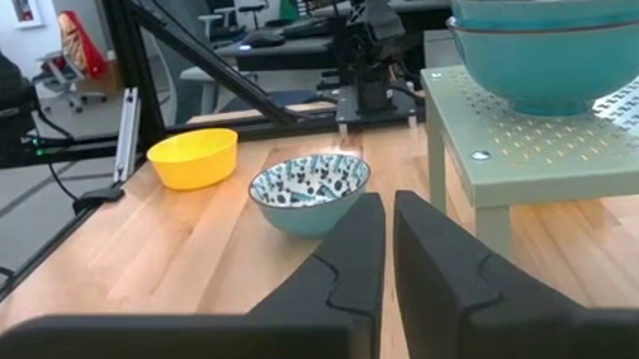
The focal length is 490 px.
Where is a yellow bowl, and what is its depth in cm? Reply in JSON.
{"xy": [207, 156], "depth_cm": 61.6}
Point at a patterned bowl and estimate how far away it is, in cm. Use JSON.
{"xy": [305, 192], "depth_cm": 52.2}
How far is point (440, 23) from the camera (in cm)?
105.0
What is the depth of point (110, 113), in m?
4.490
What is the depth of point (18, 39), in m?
4.878
